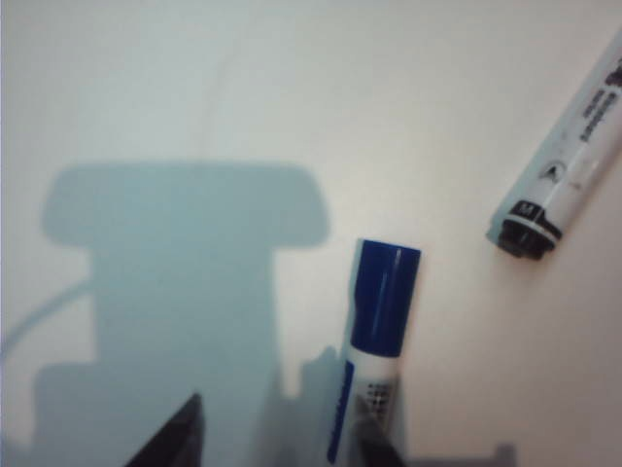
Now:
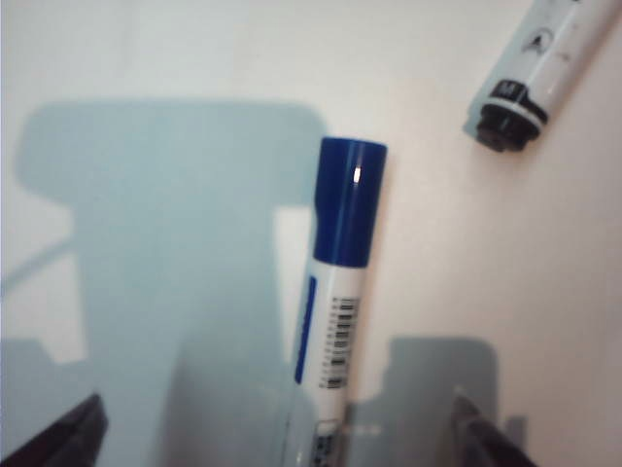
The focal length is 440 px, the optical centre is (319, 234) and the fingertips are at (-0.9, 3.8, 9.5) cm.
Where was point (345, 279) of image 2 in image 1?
[380, 367]
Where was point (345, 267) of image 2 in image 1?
[380, 356]
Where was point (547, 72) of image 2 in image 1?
[561, 198]
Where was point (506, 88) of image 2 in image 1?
[526, 208]
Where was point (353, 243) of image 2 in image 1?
[388, 335]
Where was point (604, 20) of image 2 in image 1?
[609, 156]
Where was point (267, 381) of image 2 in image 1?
[300, 459]
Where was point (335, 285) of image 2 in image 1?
[371, 372]
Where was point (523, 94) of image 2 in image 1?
[540, 215]
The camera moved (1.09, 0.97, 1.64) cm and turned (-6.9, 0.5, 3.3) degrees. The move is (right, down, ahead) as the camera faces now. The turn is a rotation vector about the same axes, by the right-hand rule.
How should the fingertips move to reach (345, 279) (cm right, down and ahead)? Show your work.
Match in image 1: (380, 367)
Lens distortion: small
Without the rotation = (380, 367) rotated by (6.9, -0.5, -3.3) degrees = (380, 307)
Shift in x = 380 − 345 = 35 px
Pixels from centre = 380 − 319 = 61 px
Depth = (focal length × move right − pixels from centre × move ahead) / shift = (440 × 1.09 − 61 × 1.64) / 35 = (479.6 − 100.04) / 35 = 379.56 / 35 = 10.8 cm
Right of the camera = (x − centre x) × depth / focal length = (345 − 319) × 10.8 / 440 = 0.6 cm
Down from the camera = (y − centre y) × depth / focal length = (279 − 234) × 10.8 / 440 = 1.1 cm
From the fingertips = (right, down, depth) − fingertips = (0.6, 1.1, 10.8) − (-0.9, 3.8, 9.5) = (1.5, -2.7, 1.3) cm
Is that point where the fingertips would close? no
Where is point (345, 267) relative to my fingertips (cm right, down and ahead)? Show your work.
Match in image 1: (380, 356)
Lens distortion: small
Without the rotation = (380, 356) rotated by (6.9, -0.5, -3.3) degrees = (380, 297)
Shift in x = 380 − 345 = 35 px
Pixels from centre = 380 − 319 = 61 px
Depth = (focal length × move right − pixels from centre × move ahead) / shift = (440 × 1.09 − 61 × 1.64) / 35 = (479.6 − 100.04) / 35 = 379.56 / 35 = 10.8 cm
Right of the camera = (x − centre x) × depth / focal length = (345 − 319) × 10.8 / 440 = 0.6 cm
Down from the camera = (y − centre y) × depth / focal length = (267 − 234) × 10.8 / 440 = 0.8 cm
From the fingertips = (right, down, depth) − fingertips = (0.6, 0.8, 10.8) − (-0.9, 3.8, 9.5) = (1.5, -3.0, 1.3) cm
Is that point where the fingertips would close? no
